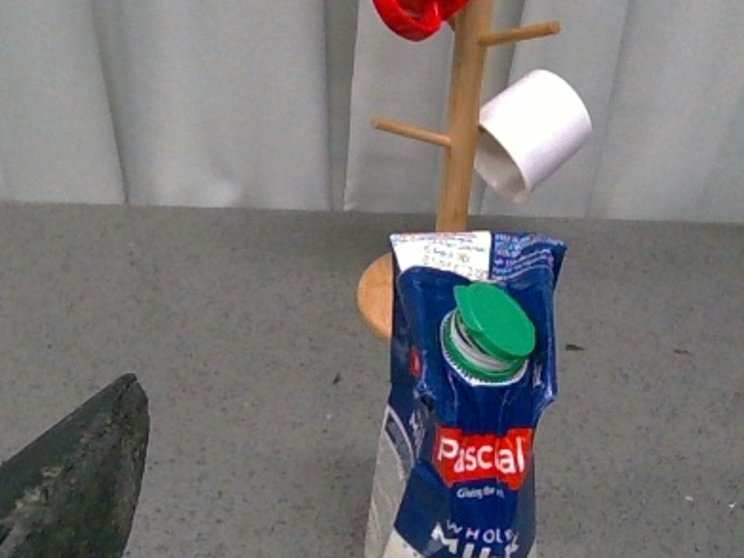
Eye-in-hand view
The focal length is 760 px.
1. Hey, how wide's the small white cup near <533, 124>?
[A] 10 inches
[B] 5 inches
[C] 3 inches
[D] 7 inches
C
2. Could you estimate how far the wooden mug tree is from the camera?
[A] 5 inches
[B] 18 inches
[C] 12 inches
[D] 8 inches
B
